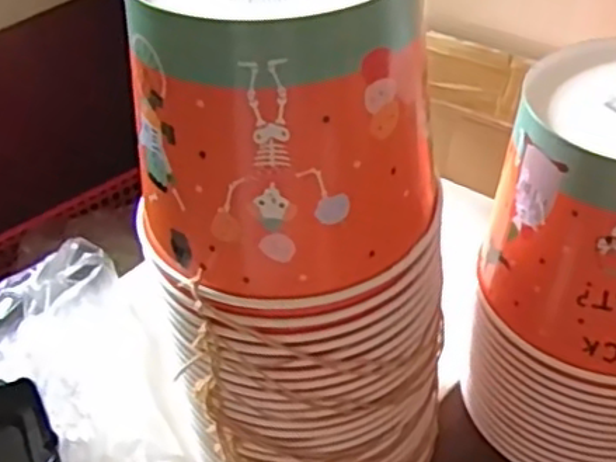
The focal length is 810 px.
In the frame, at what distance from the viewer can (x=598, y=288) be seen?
424mm

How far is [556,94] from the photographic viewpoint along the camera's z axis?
44.3cm

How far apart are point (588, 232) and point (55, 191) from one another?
1.21 m

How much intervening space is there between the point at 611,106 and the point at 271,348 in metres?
0.22

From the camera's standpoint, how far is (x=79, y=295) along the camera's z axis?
587mm

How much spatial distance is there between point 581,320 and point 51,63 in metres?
1.03

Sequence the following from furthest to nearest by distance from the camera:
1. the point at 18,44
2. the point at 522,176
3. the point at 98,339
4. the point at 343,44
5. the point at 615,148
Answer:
the point at 18,44 → the point at 98,339 → the point at 522,176 → the point at 615,148 → the point at 343,44

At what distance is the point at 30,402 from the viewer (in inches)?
22.26

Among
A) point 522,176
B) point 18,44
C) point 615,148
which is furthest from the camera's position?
point 18,44

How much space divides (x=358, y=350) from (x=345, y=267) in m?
0.06

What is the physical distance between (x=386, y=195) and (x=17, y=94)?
1008mm

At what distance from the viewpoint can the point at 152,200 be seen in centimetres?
39.2

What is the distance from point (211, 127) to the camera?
1.115ft

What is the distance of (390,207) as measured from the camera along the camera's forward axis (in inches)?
14.80

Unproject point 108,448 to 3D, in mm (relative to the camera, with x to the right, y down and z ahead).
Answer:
(-129, 141, 525)

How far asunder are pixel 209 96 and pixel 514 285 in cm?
22.2

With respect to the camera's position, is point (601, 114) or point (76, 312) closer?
point (601, 114)

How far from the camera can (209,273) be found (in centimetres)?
38.3

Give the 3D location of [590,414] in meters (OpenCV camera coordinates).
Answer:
(0.168, 0.109, 0.482)

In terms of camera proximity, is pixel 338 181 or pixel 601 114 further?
pixel 601 114

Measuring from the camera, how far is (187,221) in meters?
0.37

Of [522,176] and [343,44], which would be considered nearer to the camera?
[343,44]

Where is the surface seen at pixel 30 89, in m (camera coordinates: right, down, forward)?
(-0.431, -0.220, 1.251)
